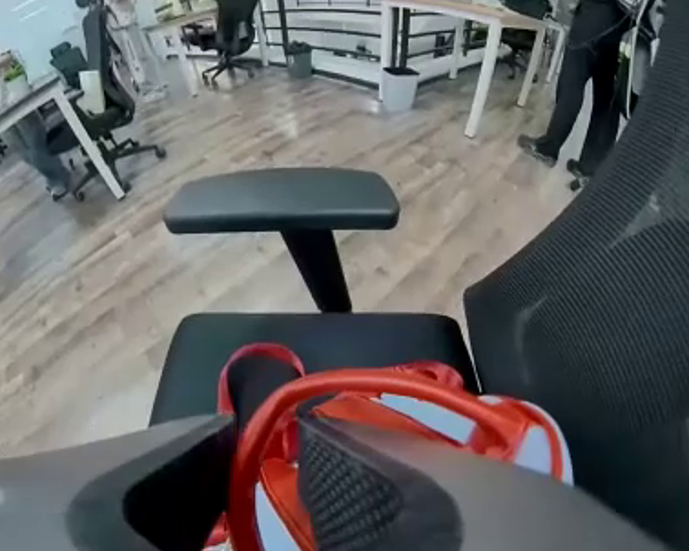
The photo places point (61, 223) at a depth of 4 ft.
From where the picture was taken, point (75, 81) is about 7 ft away.
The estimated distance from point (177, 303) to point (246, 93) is 7 ft.
